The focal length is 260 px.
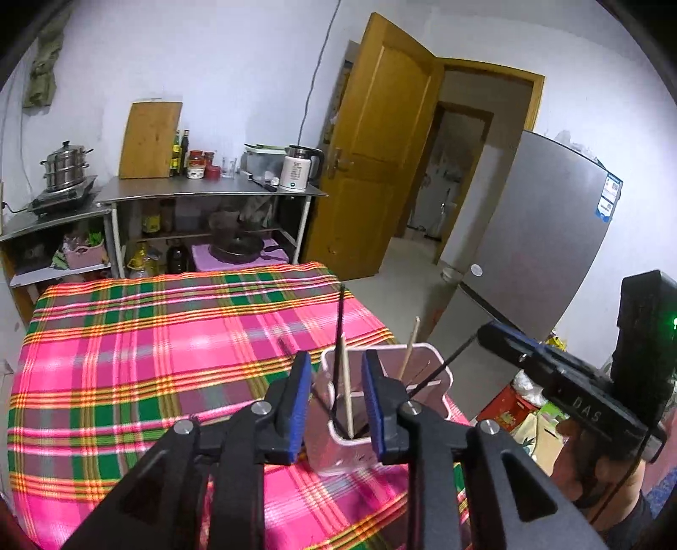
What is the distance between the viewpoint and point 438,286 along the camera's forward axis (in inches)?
99.10

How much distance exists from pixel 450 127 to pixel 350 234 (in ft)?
8.05

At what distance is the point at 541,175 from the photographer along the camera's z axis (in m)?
0.69

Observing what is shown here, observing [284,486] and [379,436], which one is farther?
[284,486]

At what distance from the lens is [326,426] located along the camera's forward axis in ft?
0.75

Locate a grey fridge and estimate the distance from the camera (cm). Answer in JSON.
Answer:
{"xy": [550, 236], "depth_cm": 72.2}

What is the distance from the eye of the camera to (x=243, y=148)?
134.6 centimetres

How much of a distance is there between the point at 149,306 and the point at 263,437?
0.47m

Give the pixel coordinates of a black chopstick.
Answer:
(340, 321)

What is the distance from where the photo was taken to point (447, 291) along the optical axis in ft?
8.10

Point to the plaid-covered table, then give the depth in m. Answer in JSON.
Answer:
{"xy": [147, 359], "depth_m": 0.314}

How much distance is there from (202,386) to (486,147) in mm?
3095

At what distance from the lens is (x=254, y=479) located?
50mm

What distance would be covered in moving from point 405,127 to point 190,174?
4.636 feet

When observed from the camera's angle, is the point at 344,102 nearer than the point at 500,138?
Yes

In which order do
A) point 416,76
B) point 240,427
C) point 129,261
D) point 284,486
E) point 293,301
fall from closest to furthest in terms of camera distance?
1. point 240,427
2. point 284,486
3. point 293,301
4. point 129,261
5. point 416,76

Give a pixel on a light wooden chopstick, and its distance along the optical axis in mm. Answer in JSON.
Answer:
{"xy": [348, 394], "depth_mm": 233}

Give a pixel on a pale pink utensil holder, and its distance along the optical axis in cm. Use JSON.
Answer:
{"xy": [334, 454], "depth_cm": 23.2}

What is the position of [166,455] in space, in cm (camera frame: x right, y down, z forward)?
(-4.8, 4.7, 5.2)

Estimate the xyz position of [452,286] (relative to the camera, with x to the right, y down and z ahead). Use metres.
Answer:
(1.265, -0.052, 2.609)

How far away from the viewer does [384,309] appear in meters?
1.91

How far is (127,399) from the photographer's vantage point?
0.25m
